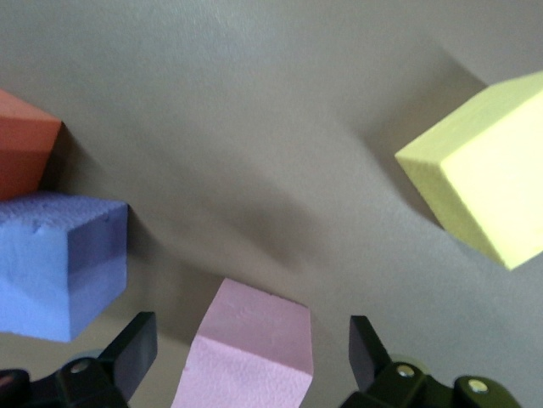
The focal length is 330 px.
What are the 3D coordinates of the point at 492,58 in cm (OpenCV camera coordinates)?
(11.9, -8.1, 17.7)

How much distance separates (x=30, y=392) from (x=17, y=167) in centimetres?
13.4

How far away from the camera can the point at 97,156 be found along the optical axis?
0.20 m

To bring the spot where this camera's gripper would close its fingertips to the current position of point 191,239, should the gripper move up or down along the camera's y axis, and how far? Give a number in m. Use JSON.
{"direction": "up", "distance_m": 0.042}

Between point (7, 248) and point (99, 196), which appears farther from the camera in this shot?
point (99, 196)

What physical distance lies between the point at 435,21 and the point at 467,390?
0.17 metres

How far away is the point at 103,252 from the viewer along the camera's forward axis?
0.603 feet

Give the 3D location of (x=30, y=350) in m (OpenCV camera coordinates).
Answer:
(-0.176, 0.103, 0.235)

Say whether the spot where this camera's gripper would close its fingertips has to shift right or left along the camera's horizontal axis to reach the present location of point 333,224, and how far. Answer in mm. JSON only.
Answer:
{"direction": "right", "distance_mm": 47}

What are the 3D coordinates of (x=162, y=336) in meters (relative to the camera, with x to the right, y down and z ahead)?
(-0.077, 0.089, 0.227)

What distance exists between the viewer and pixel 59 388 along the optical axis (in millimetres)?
95

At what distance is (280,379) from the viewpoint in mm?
154

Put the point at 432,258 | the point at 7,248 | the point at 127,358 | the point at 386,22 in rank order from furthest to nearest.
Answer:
1. the point at 432,258
2. the point at 386,22
3. the point at 7,248
4. the point at 127,358

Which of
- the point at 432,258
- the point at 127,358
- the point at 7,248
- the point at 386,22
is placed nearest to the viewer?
the point at 127,358

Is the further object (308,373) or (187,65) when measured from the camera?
(187,65)

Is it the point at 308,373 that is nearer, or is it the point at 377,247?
the point at 308,373

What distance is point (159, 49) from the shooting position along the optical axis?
0.19 meters

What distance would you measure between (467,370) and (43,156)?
0.31 meters

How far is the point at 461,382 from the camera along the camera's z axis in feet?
0.32

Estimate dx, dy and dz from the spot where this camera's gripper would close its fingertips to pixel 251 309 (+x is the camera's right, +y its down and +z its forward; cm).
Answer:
(-0.3, -0.3, 2.6)

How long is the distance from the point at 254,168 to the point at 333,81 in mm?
67

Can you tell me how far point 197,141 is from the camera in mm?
196

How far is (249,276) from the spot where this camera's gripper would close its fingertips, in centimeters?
5.2

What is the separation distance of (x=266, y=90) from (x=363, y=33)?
0.199 feet

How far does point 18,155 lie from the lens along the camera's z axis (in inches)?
7.06

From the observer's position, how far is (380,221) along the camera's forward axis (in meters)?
0.20

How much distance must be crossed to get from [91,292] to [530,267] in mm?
259
